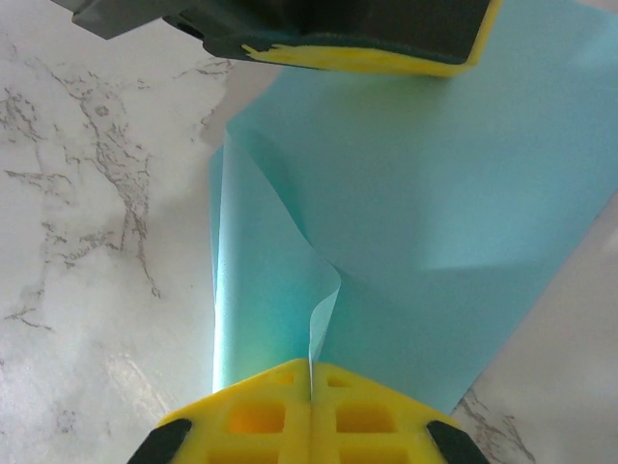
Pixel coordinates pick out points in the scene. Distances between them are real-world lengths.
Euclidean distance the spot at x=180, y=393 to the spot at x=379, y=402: 6 cm
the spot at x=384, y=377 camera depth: 10 cm
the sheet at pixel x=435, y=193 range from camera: 10 cm
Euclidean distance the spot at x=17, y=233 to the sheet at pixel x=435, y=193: 14 cm
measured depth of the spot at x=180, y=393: 10 cm
